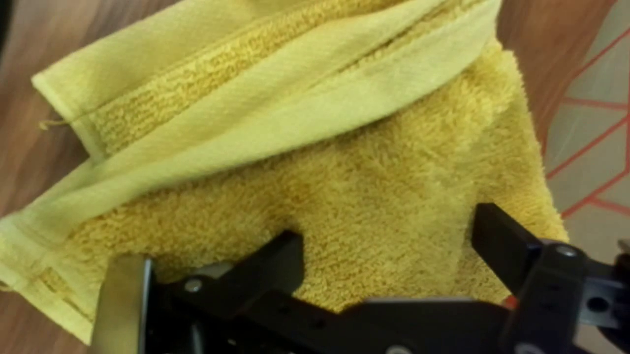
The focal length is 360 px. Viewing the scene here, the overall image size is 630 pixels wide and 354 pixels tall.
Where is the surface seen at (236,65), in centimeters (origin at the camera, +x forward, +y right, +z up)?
(12.0, -2.7, 3.8)

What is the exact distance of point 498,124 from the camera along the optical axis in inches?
5.90

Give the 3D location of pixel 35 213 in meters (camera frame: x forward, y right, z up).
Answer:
(0.110, -0.086, -0.011)

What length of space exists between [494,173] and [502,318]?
0.083 m

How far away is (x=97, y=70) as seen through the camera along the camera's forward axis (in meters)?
0.110

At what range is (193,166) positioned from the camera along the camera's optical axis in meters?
0.117

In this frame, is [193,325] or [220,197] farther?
[220,197]

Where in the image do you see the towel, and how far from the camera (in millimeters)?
(363, 166), 144 millimeters

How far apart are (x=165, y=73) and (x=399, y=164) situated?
0.298 feet

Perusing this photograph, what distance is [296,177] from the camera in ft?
0.446

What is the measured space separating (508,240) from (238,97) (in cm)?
11.0

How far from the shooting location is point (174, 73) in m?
0.115

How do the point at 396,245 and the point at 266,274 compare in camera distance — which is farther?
the point at 396,245

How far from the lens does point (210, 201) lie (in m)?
0.128

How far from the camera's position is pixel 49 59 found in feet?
0.366

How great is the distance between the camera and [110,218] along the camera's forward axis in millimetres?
118

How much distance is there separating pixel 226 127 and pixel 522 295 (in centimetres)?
9.9

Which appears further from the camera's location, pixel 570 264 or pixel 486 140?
pixel 486 140
